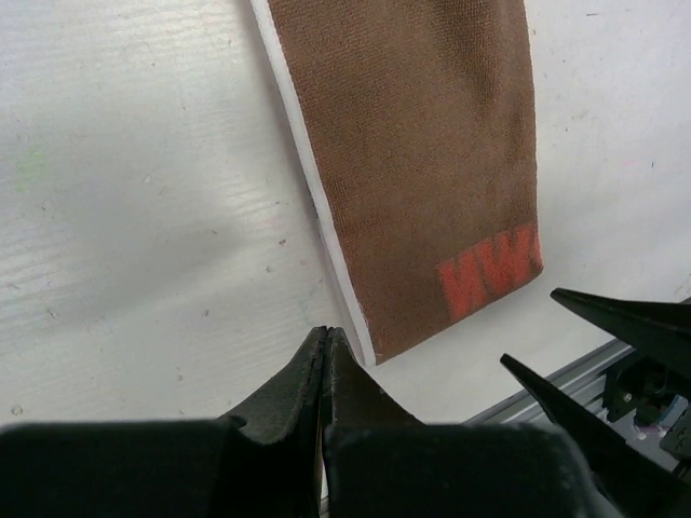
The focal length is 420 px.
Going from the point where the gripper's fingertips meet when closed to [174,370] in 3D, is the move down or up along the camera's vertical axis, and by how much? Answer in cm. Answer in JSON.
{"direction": "down", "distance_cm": 2.8}

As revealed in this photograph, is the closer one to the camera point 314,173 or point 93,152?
point 93,152

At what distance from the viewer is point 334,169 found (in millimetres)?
196

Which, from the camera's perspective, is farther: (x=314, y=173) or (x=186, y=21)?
(x=314, y=173)

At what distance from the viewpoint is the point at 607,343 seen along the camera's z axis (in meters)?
0.391

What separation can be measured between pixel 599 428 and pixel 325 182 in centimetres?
15.6

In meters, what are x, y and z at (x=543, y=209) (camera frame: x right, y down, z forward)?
(0.131, -0.036, 0.287)

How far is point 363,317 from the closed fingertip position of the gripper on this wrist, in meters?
0.077

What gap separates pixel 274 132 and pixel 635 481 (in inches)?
7.72

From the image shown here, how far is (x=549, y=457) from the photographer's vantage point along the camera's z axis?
0.032 metres

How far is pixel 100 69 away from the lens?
152 mm

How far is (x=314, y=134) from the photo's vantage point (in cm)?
18.7

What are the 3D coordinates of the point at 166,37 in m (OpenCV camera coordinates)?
(-0.071, -0.086, 0.158)

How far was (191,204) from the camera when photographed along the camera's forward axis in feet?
0.599

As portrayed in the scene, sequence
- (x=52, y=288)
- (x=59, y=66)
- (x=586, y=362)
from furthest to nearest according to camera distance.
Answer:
(x=586, y=362)
(x=52, y=288)
(x=59, y=66)

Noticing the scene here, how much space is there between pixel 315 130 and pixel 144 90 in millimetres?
69

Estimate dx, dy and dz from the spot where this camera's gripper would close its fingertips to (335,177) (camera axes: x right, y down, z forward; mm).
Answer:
(0, -64, 49)

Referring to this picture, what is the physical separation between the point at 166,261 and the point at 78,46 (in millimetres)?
86

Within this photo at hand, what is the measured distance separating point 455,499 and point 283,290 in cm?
19.2

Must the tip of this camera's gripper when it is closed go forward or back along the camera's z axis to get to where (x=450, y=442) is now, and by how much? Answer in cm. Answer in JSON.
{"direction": "back", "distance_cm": 11.5}

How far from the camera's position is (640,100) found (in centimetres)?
29.7

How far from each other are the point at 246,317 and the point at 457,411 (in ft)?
0.627

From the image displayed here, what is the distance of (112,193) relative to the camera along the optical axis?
167 mm

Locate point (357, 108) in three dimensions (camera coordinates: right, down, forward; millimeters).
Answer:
(2, -71, 193)

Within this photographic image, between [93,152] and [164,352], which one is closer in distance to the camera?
[93,152]

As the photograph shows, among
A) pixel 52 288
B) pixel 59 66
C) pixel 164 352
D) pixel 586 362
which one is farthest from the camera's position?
pixel 586 362

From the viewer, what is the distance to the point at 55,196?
0.159m
